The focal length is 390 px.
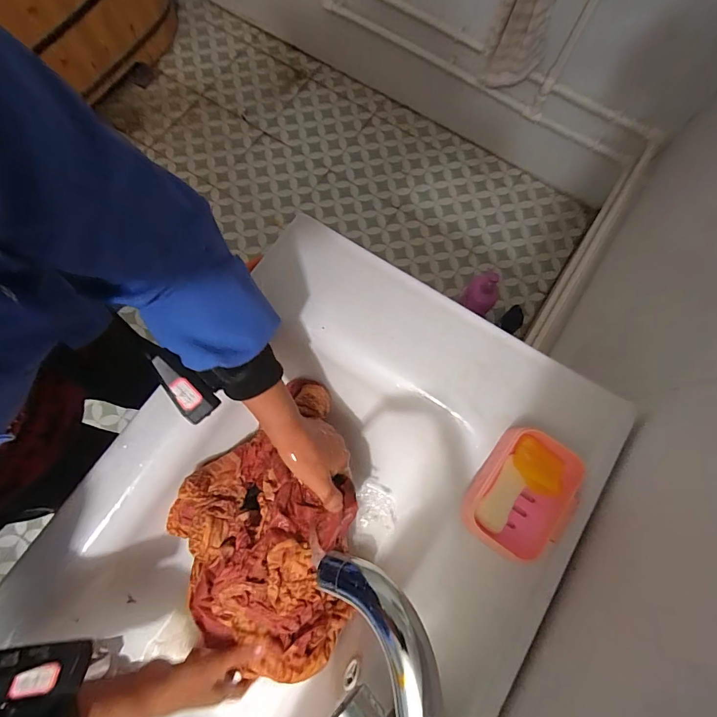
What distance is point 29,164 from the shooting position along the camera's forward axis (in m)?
0.18

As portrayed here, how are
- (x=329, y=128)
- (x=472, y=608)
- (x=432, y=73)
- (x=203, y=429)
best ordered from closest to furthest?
1. (x=472, y=608)
2. (x=203, y=429)
3. (x=432, y=73)
4. (x=329, y=128)

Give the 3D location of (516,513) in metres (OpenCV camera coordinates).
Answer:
(0.165, 0.162, 0.407)

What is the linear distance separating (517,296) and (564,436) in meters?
0.98

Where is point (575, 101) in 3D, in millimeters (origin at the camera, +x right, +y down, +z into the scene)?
(625, -741, 1122)

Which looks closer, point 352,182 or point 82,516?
point 82,516

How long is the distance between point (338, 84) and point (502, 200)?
71.9 centimetres

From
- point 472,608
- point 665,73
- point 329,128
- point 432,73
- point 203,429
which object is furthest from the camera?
point 329,128

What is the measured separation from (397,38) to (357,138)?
30.2cm

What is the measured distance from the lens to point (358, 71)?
139.1cm

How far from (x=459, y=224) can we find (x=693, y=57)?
686mm

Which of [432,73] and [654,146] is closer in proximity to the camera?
[654,146]

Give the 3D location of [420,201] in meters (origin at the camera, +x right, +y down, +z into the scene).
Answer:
(0.218, -0.553, 1.374)

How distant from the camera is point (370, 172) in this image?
137.5 centimetres

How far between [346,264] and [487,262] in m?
1.00

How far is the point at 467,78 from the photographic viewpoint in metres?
1.18

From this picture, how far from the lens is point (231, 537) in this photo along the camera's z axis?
438 mm

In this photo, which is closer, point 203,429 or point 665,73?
point 203,429

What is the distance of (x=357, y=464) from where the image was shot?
0.54m

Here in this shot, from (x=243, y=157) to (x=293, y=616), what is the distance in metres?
1.37

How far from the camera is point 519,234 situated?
4.500 feet

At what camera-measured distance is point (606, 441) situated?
0.42 m

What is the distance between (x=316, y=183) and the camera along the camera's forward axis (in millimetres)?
1343
